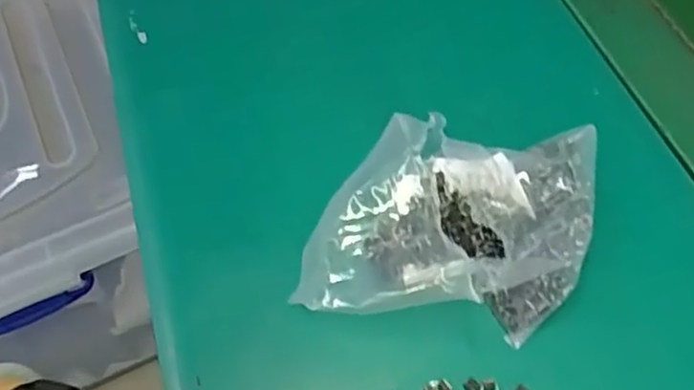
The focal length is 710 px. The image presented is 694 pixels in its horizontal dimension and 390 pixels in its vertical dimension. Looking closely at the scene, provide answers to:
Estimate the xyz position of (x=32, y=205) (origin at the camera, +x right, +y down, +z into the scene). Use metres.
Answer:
(-0.376, 0.012, 0.847)

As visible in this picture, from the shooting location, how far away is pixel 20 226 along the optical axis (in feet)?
2.727

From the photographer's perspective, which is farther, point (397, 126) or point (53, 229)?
point (53, 229)

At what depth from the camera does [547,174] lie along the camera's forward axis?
0.381 metres

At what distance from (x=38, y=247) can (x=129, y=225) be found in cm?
10.0

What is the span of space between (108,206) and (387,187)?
0.549 metres

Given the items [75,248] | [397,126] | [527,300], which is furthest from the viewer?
[75,248]

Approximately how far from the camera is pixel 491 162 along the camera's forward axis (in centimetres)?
37.9

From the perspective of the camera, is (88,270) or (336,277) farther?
(88,270)

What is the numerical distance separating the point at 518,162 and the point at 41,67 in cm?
69.4

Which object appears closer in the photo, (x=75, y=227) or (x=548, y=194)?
(x=548, y=194)

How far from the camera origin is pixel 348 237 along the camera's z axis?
365mm

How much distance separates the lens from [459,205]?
37.7cm

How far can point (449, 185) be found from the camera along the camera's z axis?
0.385m

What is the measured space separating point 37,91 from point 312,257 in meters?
0.661

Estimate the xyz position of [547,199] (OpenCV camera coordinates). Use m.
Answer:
(0.103, 0.002, 0.364)

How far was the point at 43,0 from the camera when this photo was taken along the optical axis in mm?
1093

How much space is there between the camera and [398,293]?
0.336 m

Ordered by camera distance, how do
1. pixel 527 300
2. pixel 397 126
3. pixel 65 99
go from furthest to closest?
pixel 65 99 > pixel 397 126 > pixel 527 300

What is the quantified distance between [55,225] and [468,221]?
1.976ft

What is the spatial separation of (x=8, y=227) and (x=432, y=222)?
0.648 metres

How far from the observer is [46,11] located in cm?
108.7

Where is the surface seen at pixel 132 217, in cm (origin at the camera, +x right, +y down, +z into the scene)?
(-24.9, 2.6, 82.3)
